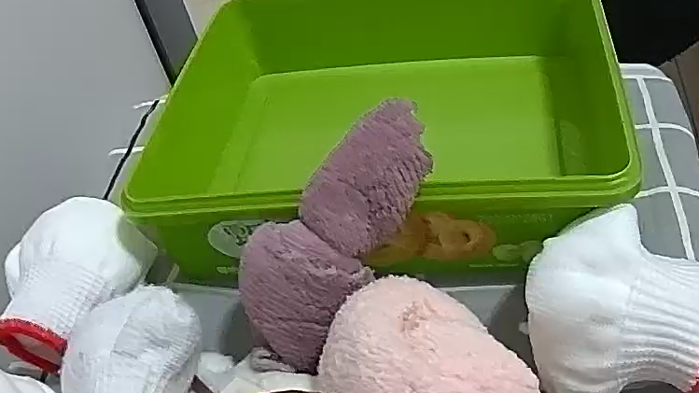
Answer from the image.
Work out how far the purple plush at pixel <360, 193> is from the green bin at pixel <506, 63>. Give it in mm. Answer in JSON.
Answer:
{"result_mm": 219}
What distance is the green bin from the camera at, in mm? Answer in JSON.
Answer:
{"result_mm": 458}
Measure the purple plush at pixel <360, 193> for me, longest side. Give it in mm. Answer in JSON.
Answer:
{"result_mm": 66}
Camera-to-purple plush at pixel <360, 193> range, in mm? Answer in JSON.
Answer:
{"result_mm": 290}
